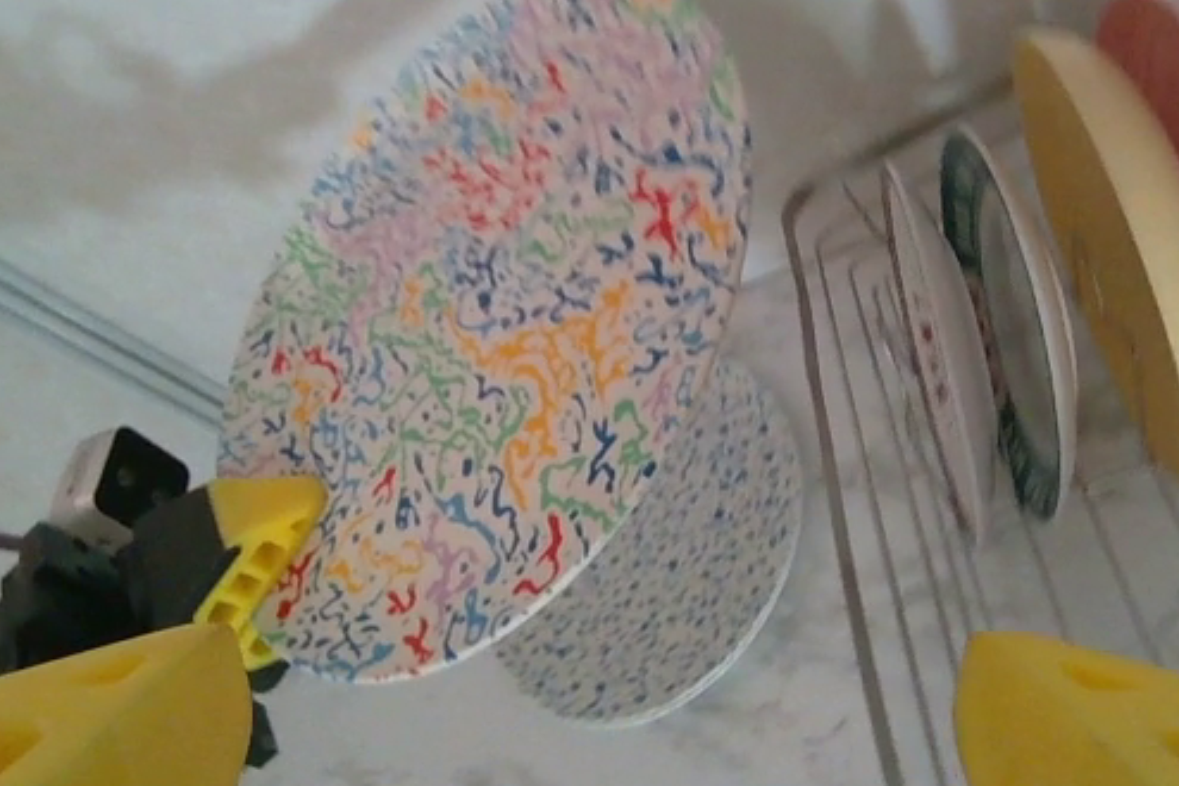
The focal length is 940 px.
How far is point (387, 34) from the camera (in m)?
0.538
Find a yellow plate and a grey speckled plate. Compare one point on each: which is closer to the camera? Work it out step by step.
Yellow plate: at (1127, 222), depth ~ 30.7 cm
Grey speckled plate: at (682, 587), depth ~ 56.3 cm
Depths: 30.7 < 56.3
Answer: yellow plate
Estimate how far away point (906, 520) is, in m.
0.511
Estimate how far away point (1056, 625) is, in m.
0.433
